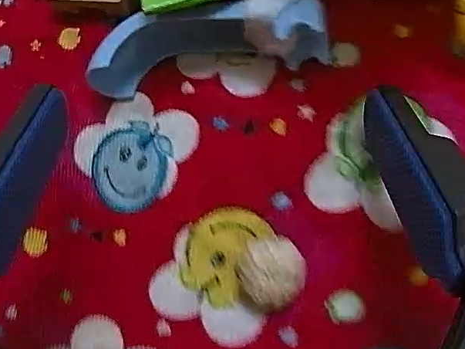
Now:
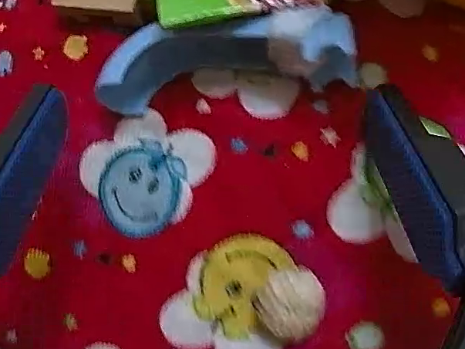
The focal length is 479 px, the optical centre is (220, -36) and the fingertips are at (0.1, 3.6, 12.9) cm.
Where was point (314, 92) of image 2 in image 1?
[290, 71]
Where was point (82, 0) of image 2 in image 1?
out of view
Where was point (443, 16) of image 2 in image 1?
out of view
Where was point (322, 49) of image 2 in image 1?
[292, 27]
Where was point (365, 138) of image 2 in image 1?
[340, 114]
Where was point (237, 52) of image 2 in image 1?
[216, 36]
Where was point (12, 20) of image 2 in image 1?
[10, 16]
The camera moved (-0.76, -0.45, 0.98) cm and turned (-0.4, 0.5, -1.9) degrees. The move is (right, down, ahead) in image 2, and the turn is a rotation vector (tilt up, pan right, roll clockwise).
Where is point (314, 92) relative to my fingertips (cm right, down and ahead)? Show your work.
In image 1: (290, 71)
Lens distortion: small
Without the rotation = (290, 71) rotated by (0.4, -0.5, 1.9) degrees = (282, 70)
Disparity in x = 282 - 314 = -32 px
Pixels from centre = 282 - 220 = 62 px
Depth = (focal length * move right - pixels from centre * move ahead) / disparity = (479 * (-0.76) - 62 * 0.98) / (-32) = (-364.04 - 60.76) / (-32) = -424.8 / (-32) = 13.3 cm
Right of the camera ~ 2.7 cm
Down from the camera ~ 3.7 cm
Offset = (right, down, depth) - fingertips = (2.7, 3.7, 13.3) - (0.1, 3.6, 12.9) = (2.6, 0.1, 0.4) cm
If I closed now, would that point be between the fingertips? maybe
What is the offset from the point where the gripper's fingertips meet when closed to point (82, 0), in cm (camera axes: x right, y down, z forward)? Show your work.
In image 1: out of view, so can't triangulate
Depth by eye ~ 15.6 cm
Right of the camera = (x - centre x) * depth / focal length = (82 - 220) * 15.6 / 479 = -4.5 cm
Down from the camera = (y - centre y) * depth / focal length = (0 - (-36)) * 15.6 / 479 = 1.2 cm
Offset = (right, down, depth) - fingertips = (-4.5, 1.2, 15.6) - (0.1, 3.6, 12.9) = (-4.6, -2.4, 2.7) cm
If I closed now, would that point be between the fingertips? no
